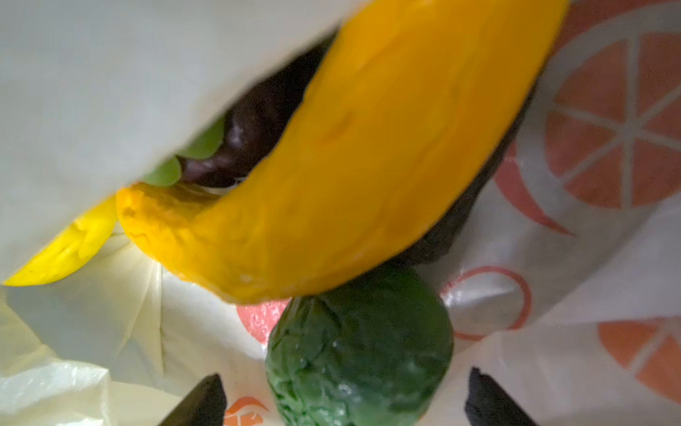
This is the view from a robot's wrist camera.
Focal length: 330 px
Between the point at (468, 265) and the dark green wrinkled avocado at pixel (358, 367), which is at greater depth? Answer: The point at (468, 265) is further.
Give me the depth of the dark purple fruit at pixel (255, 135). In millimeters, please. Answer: Around 92 millimeters.
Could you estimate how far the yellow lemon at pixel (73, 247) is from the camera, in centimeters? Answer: It's roughly 14.5 centimeters from the lens.
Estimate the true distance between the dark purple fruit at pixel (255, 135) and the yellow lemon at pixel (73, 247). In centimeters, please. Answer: About 11.4 centimeters, straight-line.
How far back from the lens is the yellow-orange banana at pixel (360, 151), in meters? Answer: About 0.059 meters from the camera.
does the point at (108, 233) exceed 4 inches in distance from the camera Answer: yes
